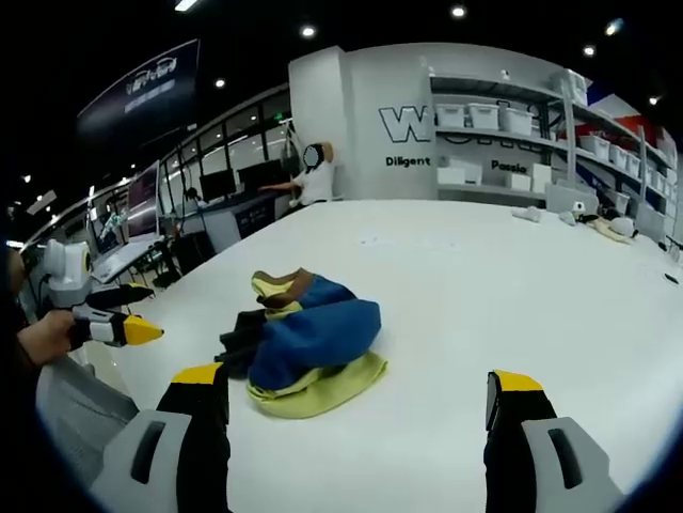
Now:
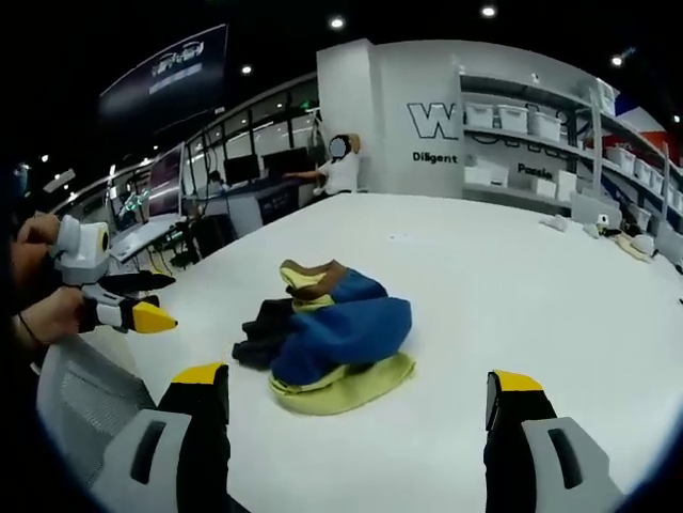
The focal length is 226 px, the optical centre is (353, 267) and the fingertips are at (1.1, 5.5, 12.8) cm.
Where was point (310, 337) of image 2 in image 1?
[281, 343]
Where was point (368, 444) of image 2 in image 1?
[345, 444]
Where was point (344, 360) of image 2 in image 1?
[314, 363]
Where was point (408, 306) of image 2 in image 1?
[376, 307]
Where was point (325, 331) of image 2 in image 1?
[295, 337]
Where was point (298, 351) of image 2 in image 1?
[271, 357]
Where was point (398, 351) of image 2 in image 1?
[368, 351]
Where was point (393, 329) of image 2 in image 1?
[361, 330]
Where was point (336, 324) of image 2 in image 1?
[304, 328]
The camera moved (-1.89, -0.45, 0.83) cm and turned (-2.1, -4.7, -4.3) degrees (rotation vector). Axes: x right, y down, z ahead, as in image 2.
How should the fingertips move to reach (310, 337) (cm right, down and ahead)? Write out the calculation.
In image 1: (281, 343)
Lens distortion: too large to triangulate
Estimated depth ~ 19.2 cm
Right of the camera ~ -3.9 cm
Down from the camera ~ 6.2 cm
Offset = (right, down, depth) - fingertips = (-3.9, 6.2, 19.2) - (1.1, 5.5, 12.8) = (-5.0, 0.7, 6.4) cm
Between the fingers? no
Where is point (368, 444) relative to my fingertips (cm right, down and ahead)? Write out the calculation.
In image 1: (345, 444)
Lens distortion: too large to triangulate
Estimated depth ~ 15.7 cm
Right of the camera ~ 1.4 cm
Down from the camera ~ 15.9 cm
Offset = (right, down, depth) - fingertips = (1.4, 15.9, 15.7) - (1.1, 5.5, 12.8) = (0.3, 10.4, 2.9) cm
Between the fingers? no
